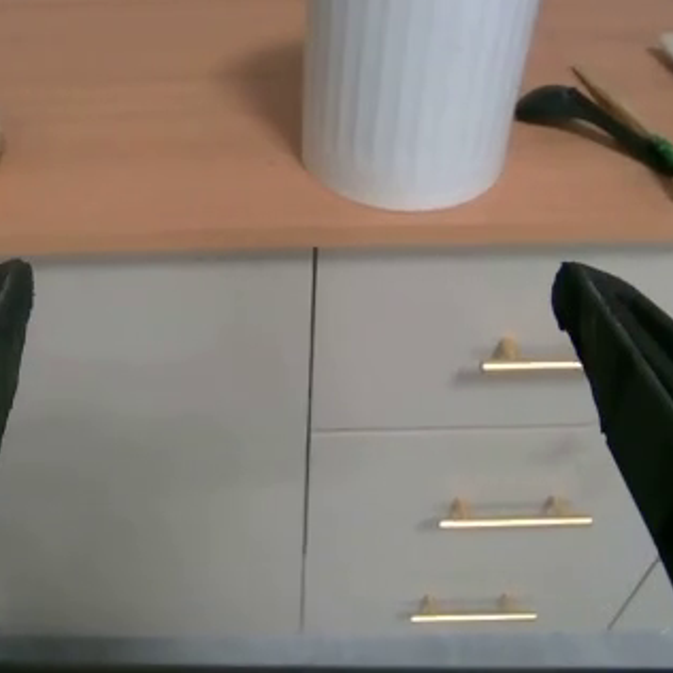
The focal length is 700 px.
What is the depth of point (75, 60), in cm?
61.2
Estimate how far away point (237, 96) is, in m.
0.540
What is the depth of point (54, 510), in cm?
63.9
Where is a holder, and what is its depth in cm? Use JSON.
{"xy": [424, 45], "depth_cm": 35.4}
